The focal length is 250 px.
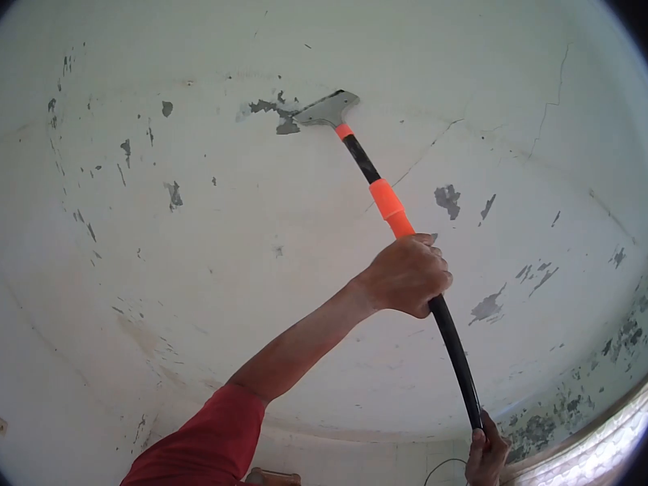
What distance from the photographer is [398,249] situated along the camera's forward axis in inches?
10.99

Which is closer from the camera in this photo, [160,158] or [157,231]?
[160,158]

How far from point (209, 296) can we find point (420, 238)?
1.914 feet

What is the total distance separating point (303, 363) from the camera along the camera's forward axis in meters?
0.318

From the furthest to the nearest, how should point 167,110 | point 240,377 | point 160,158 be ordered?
point 160,158, point 167,110, point 240,377

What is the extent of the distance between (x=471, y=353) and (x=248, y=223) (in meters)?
0.791

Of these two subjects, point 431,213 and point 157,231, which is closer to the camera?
point 431,213

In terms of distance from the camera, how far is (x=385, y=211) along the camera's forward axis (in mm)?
313

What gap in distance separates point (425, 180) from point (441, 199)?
4.9cm

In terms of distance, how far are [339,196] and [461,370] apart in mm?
346

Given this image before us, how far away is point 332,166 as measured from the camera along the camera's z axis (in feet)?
1.324

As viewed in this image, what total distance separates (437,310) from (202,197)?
1.564 feet

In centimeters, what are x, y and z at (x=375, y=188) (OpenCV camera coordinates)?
(6.7, -7.0, 31.4)

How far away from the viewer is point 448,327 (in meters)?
0.279

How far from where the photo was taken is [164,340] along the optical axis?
89.3 cm

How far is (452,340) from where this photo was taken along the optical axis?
0.905 ft

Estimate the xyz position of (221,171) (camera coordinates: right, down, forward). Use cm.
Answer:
(-19.5, -13.8, 43.6)

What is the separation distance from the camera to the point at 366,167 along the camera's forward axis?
318 mm

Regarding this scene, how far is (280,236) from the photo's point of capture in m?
0.502

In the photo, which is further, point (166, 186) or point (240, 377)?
point (166, 186)

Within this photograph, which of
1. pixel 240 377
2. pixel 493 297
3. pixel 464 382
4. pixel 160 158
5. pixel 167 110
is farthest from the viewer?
pixel 493 297

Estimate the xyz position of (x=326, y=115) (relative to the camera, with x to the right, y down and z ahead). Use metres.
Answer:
(0.006, -0.190, 0.338)

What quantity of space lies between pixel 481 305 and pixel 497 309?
7.5cm
